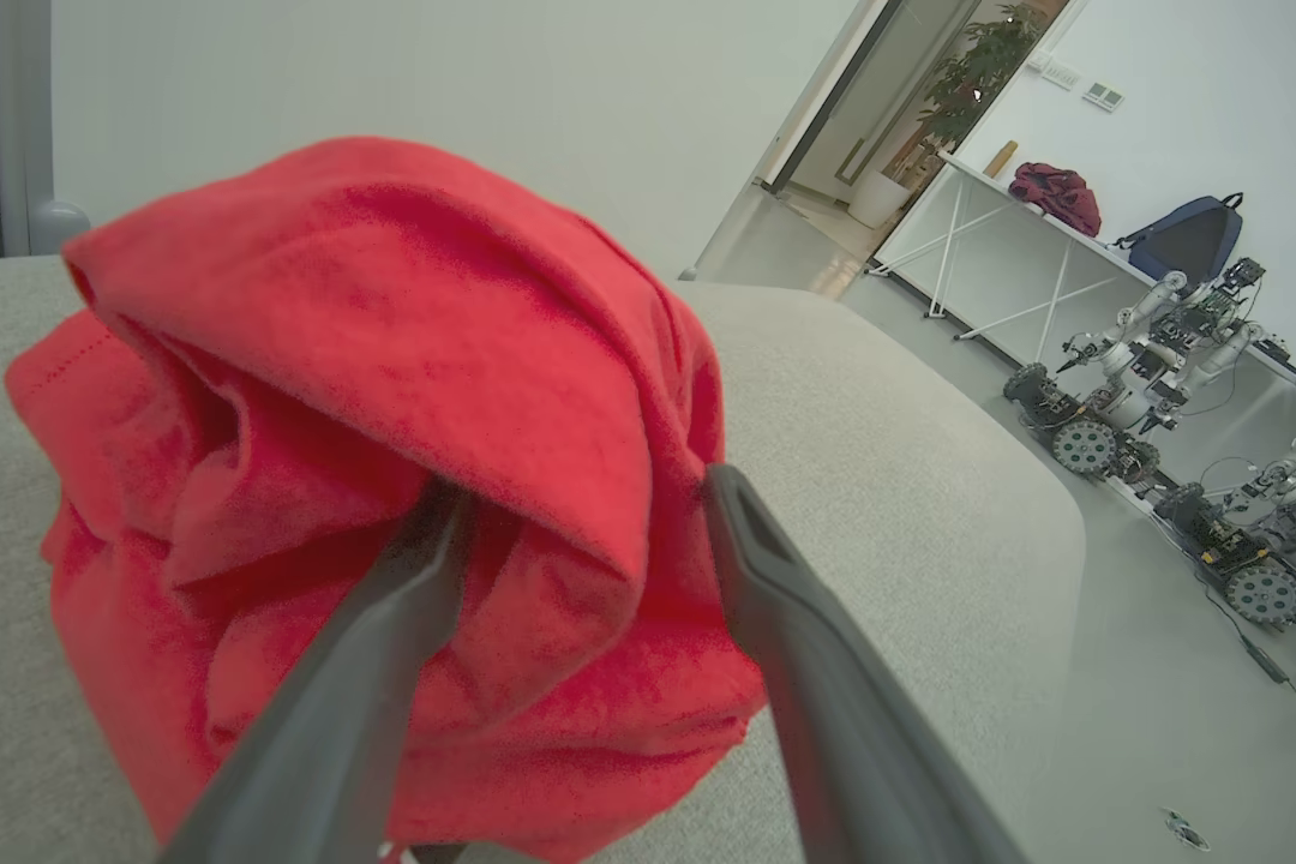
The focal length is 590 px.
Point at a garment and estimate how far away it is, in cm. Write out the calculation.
Location: (1045, 184)
Opposite edges: (1017, 169), (1099, 213)
Size in the image = √((1099 − 1017)² + (213 − 169)²) = 93 px
Real size ≈ 44.0 cm
Depth = focal length × real size / size in the image = 590 × 44.0 / 93 = 279.1 cm
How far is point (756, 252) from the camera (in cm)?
290.8
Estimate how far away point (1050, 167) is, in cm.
286.2
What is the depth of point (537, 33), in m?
0.62
